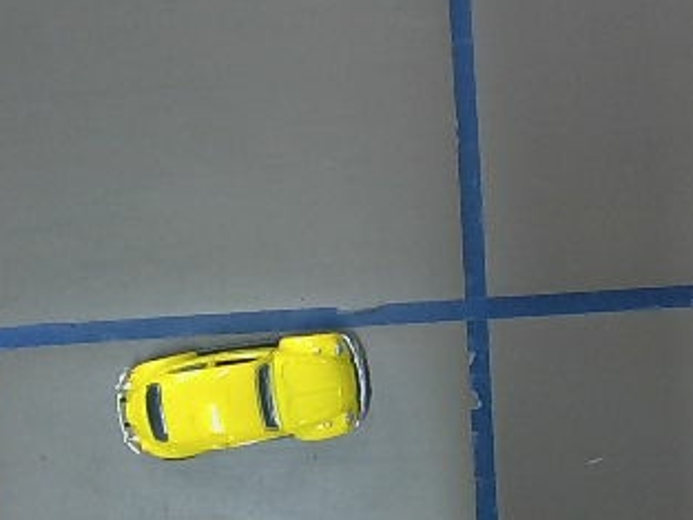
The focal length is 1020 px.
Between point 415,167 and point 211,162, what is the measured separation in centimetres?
9.5

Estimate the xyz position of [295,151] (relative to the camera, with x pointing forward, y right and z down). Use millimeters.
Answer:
(480, -23, -50)

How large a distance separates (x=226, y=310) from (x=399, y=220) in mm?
92

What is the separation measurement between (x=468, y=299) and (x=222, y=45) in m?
0.163

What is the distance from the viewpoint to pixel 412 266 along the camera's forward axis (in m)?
0.477

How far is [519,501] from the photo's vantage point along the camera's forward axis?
1.550 feet

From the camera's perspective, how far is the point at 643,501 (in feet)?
1.535

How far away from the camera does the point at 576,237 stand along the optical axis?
47.0cm

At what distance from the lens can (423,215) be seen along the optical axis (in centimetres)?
47.6

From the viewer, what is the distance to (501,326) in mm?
473

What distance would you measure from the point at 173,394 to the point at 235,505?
6.8 centimetres

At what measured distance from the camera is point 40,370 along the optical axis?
0.491 metres

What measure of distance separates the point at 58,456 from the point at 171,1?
22.1cm

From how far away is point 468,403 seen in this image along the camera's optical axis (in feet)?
1.557

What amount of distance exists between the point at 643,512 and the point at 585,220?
139 millimetres

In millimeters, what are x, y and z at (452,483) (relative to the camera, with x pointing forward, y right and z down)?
(475, 50, 105)

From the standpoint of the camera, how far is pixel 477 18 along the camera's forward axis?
0.473m

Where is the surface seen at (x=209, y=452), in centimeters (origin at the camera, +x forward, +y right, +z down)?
(48.5, -6.5, 9.2)
